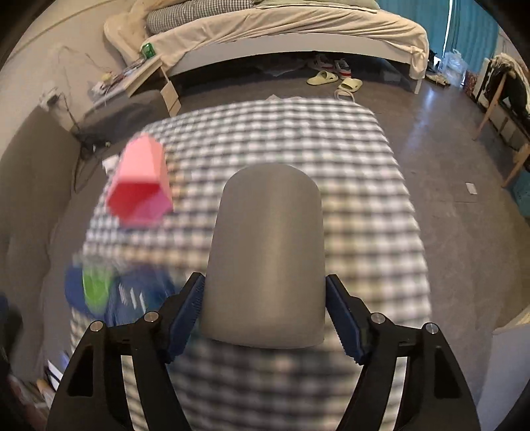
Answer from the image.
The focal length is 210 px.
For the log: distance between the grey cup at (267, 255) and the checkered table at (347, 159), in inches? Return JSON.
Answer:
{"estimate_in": 6.0}
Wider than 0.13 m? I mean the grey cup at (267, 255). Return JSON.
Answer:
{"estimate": false}
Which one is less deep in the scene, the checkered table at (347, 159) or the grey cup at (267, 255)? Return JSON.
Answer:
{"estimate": "grey cup"}
